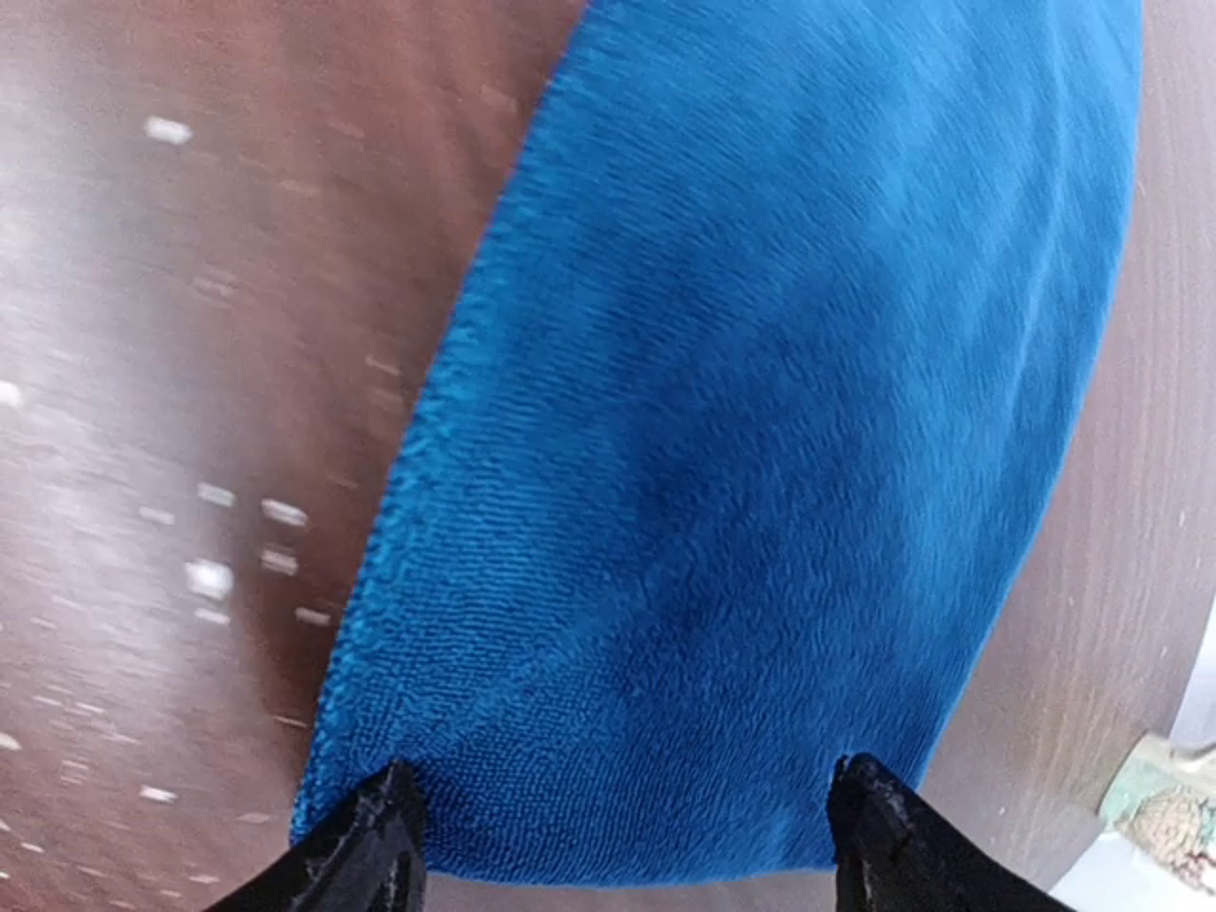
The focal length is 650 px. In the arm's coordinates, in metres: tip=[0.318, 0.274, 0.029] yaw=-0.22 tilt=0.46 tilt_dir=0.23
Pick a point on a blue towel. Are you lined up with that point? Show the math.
Blue towel: at (736, 441)
Going straight down, the gripper lands at: (586, 736)
Error right in the image ~ 0.027 m
Error up in the image ~ 0.051 m
Image right, in the arm's axes = (cos(yaw), sin(yaw)) = (cos(-0.22), sin(-0.22)) = (0.976, -0.218)
Image up, in the arm's axes = (-sin(yaw), cos(yaw)) = (0.218, 0.976)
Move = error right * image right + error up * image up = 0.027 * (0.976, -0.218) + 0.051 * (0.218, 0.976) = (0.037, 0.044) m
New position = tip + move = (0.318, 0.274) + (0.037, 0.044) = (0.355, 0.318) m
Distance to move = sqrt(0.037**2 + 0.044**2) = 0.057 m
Lined up (within 0.02 m)? 0.057 >= 0.02, so no
